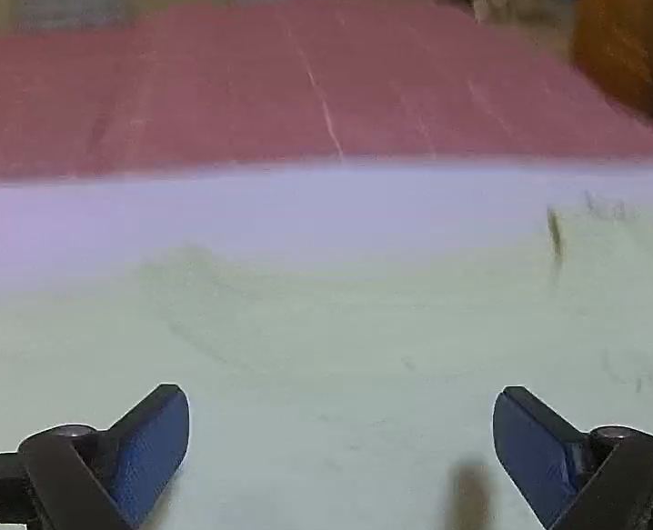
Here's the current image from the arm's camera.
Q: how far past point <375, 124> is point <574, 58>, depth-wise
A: 2.305 m.
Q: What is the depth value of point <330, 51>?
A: 1.408 m.
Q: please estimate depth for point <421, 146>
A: 1.013 m.
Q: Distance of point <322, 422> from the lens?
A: 0.193 m.
